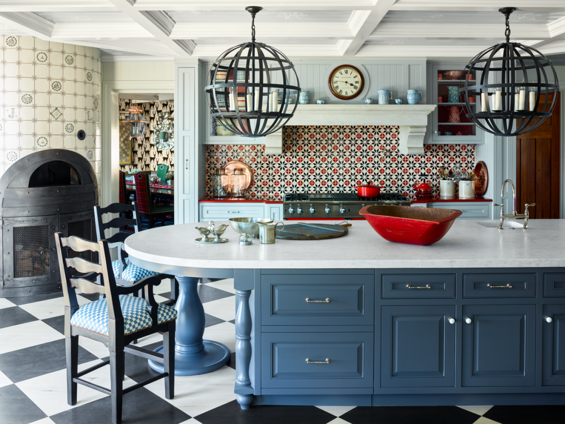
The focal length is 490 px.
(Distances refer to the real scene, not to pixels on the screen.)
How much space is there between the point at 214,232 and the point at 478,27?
10.4 feet

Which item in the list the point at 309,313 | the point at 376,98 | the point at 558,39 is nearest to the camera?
the point at 309,313

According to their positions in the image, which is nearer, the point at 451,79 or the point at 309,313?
the point at 309,313

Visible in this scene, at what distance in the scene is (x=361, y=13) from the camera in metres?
3.88

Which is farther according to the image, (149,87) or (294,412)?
(149,87)

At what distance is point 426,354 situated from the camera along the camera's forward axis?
252 cm

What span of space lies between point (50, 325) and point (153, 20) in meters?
2.58

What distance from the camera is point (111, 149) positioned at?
6262mm

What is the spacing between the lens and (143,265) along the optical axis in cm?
260

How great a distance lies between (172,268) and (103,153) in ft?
13.6

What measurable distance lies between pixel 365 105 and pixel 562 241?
298 cm

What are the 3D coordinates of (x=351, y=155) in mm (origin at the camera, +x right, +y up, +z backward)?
(854, 694, -6043)

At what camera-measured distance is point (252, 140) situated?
5781mm

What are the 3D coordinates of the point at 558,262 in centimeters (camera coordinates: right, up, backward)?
(137, -25, -243)

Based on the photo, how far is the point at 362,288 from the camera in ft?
8.20

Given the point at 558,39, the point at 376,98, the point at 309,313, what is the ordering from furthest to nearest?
the point at 376,98 > the point at 558,39 > the point at 309,313

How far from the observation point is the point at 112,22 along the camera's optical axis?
4355 millimetres

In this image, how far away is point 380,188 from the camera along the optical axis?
579 cm

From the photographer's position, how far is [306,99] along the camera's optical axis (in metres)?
5.55

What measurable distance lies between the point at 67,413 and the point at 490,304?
7.40 ft

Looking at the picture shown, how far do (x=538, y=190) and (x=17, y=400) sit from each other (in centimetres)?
571

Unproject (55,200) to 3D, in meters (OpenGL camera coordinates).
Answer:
(-2.26, 0.11, -4.88)

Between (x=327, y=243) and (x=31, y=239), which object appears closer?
(x=327, y=243)
